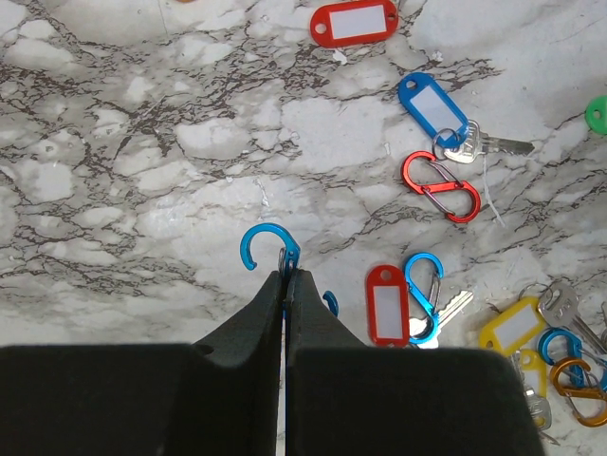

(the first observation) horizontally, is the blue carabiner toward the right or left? Right.
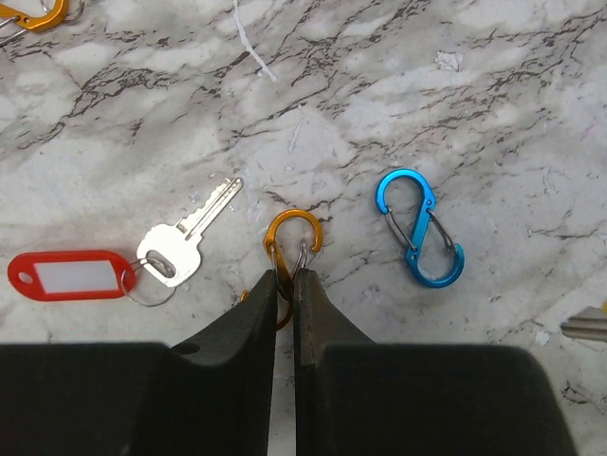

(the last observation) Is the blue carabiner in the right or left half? Right.
